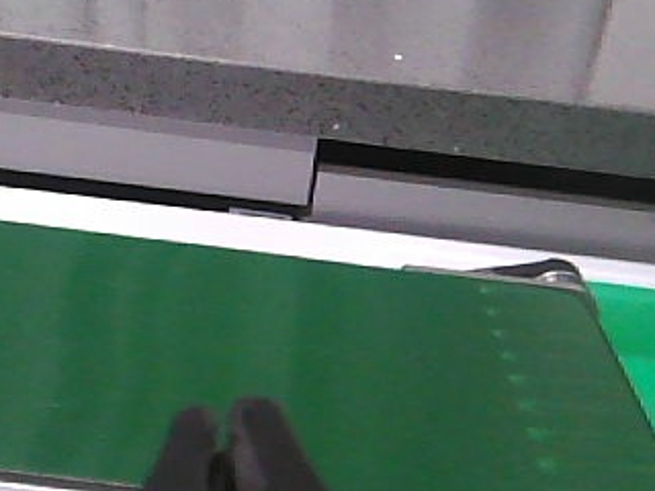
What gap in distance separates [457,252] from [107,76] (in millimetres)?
226

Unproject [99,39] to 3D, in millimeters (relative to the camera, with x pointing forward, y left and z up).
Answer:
(555, 128, 116)

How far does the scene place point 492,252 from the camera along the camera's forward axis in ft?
1.994

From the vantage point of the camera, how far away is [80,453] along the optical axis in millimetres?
288

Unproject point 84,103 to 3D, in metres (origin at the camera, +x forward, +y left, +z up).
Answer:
(0.559, 0.137, 0.081)

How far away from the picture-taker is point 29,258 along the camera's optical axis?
0.382 metres

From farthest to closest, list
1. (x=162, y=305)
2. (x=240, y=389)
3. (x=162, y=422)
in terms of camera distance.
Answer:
(x=162, y=305), (x=240, y=389), (x=162, y=422)

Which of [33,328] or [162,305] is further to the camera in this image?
[162,305]

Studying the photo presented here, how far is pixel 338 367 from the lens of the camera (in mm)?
349

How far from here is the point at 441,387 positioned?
0.349m

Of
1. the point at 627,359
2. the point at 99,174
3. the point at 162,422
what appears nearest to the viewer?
the point at 162,422

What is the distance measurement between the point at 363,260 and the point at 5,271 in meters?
0.249

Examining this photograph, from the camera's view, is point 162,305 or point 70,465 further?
point 162,305

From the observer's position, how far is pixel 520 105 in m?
0.568

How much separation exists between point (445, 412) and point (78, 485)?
12.2cm

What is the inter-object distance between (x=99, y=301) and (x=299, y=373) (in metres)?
0.079

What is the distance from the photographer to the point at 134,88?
0.557 metres

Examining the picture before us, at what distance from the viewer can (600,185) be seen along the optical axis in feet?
2.014

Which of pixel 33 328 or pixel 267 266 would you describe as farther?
pixel 267 266

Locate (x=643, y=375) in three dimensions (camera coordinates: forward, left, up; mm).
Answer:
(503, -149, -61)

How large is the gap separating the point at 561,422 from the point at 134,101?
0.318 meters

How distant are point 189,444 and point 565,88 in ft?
1.730

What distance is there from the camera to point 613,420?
348 millimetres
